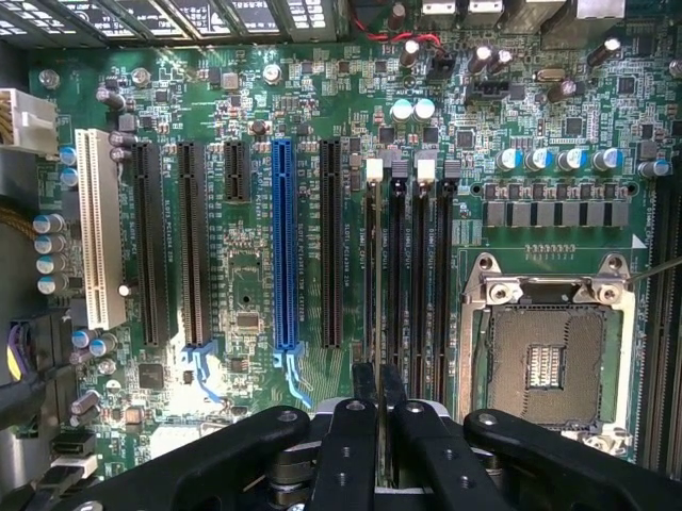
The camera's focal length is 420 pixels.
If you measured straight from the spot at (x=197, y=431) to the spot at (x=601, y=27) with a ruler, what would you get in centimetres? Format: JSON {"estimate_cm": 24}
I'd like the distance from the camera to the spot at (x=326, y=43). I need it in centimetres. Format: JSON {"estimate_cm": 18}
What's the straight distance from the spot at (x=203, y=132) over to the spot at (x=326, y=43) in centimetres? Format: JSON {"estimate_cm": 7}
How far would I have to move to get from the spot at (x=21, y=265) to the spot at (x=324, y=86) in a straight line in centimetres? Format: JSON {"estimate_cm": 16}
The spot at (x=203, y=132) and the spot at (x=601, y=27): which of them is farther from the lens? Format: JSON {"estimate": "spot at (x=203, y=132)"}
